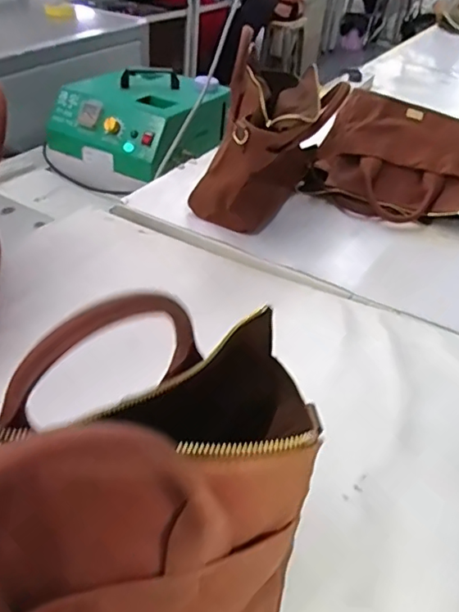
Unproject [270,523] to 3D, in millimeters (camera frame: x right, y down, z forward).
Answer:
(22, 114, 275)

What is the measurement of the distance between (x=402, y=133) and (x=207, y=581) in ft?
2.835

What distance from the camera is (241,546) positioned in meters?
0.274

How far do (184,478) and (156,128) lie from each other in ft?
3.385

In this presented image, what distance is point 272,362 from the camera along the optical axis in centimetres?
35.0

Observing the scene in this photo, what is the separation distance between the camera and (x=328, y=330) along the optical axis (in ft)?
2.185

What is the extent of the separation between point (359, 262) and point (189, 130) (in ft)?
2.092

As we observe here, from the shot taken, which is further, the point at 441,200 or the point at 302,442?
the point at 441,200

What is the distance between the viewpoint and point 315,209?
0.916 m

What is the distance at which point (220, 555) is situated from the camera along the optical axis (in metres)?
0.267

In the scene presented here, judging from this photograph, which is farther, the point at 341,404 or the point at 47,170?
the point at 47,170

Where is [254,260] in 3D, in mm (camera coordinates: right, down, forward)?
(35, -63, 743)

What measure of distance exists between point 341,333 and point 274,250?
0.626ft

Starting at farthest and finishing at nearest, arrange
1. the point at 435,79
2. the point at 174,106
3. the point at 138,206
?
1. the point at 435,79
2. the point at 174,106
3. the point at 138,206

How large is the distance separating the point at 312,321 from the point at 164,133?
64.4 centimetres

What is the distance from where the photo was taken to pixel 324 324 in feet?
2.201

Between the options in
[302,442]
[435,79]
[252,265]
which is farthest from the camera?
[435,79]

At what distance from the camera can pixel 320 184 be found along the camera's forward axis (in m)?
0.940

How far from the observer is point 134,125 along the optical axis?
1152mm

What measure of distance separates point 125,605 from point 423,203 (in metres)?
0.802

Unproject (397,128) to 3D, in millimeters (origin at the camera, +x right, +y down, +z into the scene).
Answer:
(294, -310, 954)

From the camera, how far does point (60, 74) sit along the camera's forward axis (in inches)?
52.47
